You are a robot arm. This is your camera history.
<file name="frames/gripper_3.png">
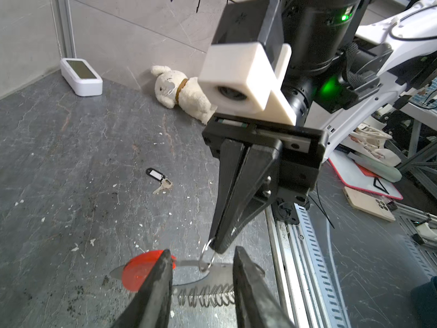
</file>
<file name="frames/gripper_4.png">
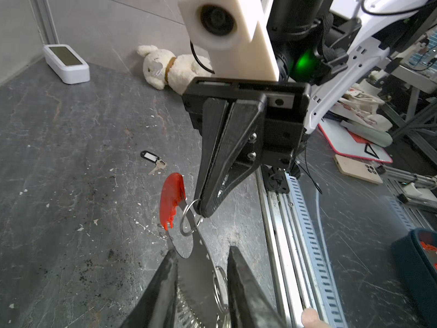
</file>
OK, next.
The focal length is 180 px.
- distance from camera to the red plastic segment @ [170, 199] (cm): 16.0
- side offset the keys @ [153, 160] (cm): 11.8 left
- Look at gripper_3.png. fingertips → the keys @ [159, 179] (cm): 35.8
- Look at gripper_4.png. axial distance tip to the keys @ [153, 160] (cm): 34.3
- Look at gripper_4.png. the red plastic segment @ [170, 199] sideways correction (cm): 2.7 left
